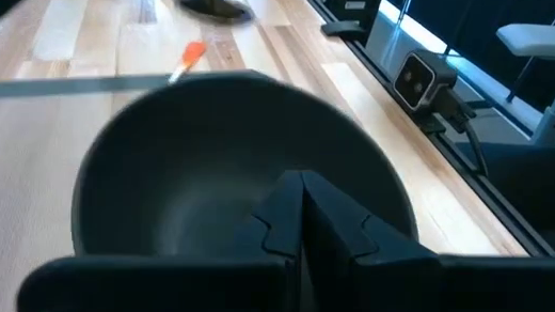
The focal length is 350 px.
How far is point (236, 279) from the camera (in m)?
0.035
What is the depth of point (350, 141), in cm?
18.8
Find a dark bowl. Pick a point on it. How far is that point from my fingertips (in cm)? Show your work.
Where the fingertips would meet: pixel (302, 189), depth ≈ 11.0 cm
Dark bowl: pixel (193, 152), depth ≈ 19.5 cm
Ahead = object depth - fingertip depth = 19.5 - 11.0 = 8.5 cm
Right of the fingertips ≈ -5.3 cm
Down from the fingertips ≈ -0.6 cm
Total distance = √(ahead² + right² + down²) = √(8.5² + (-5.3)² + (-0.6)²) = 10.0 cm
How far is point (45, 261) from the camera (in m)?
0.201
